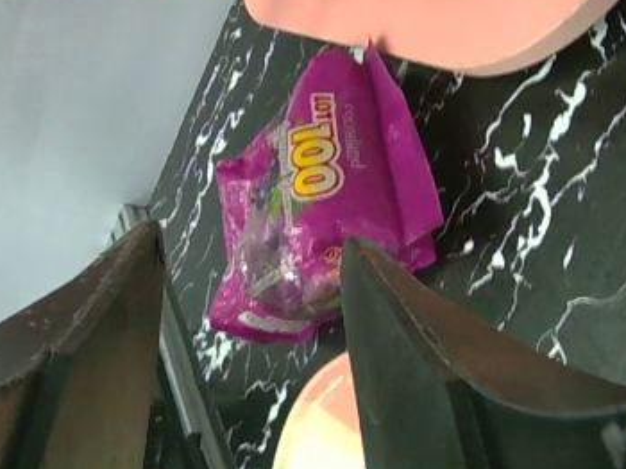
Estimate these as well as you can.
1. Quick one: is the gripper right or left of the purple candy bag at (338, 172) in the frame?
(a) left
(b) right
a
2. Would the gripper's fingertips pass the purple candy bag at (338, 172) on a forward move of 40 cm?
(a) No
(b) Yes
b
